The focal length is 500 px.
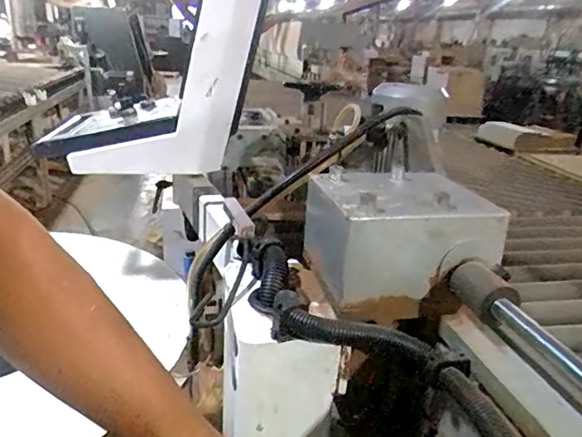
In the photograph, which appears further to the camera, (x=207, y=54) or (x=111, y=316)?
(x=207, y=54)

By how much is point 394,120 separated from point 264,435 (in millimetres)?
457

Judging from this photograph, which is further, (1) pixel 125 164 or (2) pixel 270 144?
(2) pixel 270 144

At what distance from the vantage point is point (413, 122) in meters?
0.722

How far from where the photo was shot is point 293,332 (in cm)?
44.5

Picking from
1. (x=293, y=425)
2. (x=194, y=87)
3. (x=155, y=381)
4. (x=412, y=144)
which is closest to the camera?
(x=155, y=381)

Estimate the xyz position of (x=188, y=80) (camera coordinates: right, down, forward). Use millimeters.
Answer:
(-176, -236, 853)

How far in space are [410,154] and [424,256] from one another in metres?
0.360

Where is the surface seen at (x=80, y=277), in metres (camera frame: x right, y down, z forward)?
(-0.170, 0.047, 0.402)

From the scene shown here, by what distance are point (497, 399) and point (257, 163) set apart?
3.486ft

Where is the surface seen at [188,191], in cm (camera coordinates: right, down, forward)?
(-19.6, -5.2, 95.3)

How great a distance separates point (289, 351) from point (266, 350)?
0.068ft

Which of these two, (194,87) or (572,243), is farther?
(572,243)

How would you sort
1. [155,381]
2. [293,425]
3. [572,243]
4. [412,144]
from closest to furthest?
1. [155,381]
2. [293,425]
3. [412,144]
4. [572,243]

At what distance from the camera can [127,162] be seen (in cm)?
92.3

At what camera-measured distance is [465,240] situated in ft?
1.477

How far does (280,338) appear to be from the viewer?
45.0 cm

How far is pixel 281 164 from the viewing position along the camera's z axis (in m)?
1.312

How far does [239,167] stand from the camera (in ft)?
4.654

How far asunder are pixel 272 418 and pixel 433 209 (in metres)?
0.252

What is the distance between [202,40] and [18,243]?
556 millimetres

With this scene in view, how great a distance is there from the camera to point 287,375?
46.5 centimetres

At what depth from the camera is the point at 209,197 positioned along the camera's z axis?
0.820m
